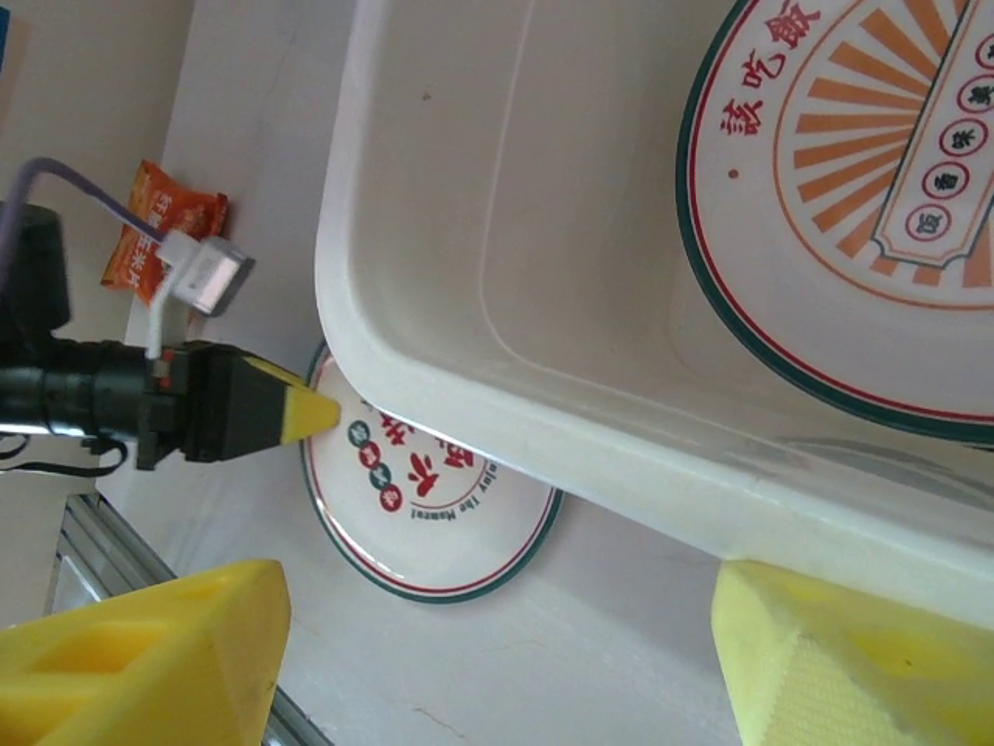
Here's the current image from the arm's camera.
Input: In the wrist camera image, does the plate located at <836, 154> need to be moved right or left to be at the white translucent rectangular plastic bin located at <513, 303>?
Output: left
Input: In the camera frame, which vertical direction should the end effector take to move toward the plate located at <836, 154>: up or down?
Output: up
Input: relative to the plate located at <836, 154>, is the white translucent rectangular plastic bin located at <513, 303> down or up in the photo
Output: down
